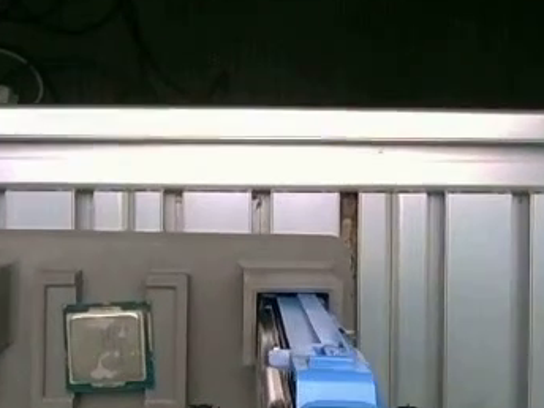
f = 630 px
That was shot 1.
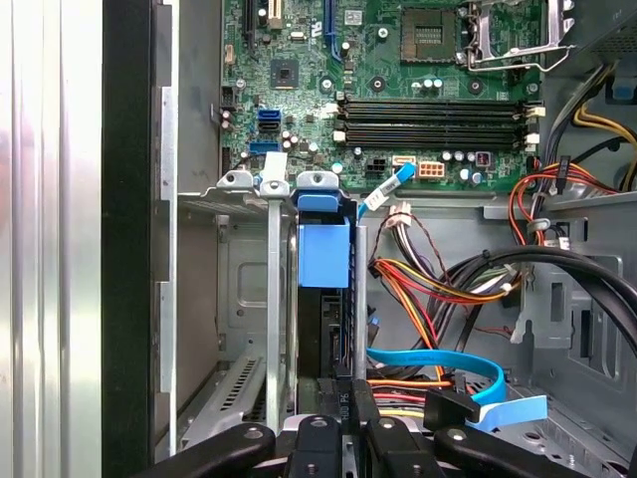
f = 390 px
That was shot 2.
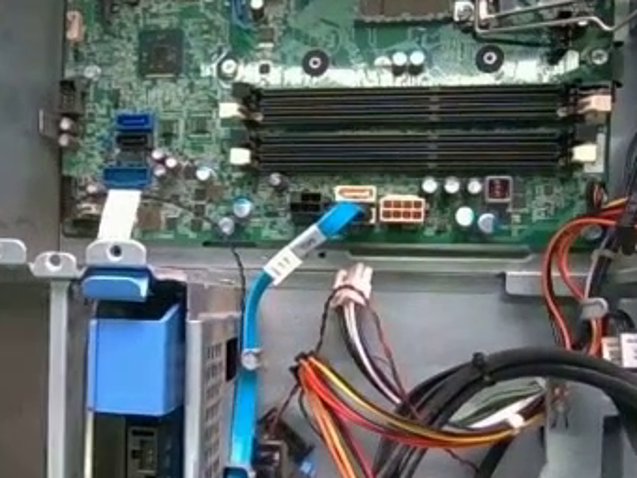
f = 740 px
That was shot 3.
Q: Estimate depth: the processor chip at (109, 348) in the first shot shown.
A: It's 26.3 cm away.
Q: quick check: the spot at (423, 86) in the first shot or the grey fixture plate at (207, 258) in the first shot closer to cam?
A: The grey fixture plate at (207, 258) in the first shot sits closer.
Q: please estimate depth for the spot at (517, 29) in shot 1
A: 113.6 cm from the camera.
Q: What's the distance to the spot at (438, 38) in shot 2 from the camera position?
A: Around 29.9 cm.
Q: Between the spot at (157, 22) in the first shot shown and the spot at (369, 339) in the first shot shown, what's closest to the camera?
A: The spot at (369, 339) in the first shot shown, by the look of it.
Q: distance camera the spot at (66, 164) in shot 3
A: Estimated at 34.6 cm.
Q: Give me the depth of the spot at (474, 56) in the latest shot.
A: Estimated at 34.0 cm.
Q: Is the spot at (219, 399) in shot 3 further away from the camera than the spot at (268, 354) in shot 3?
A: No
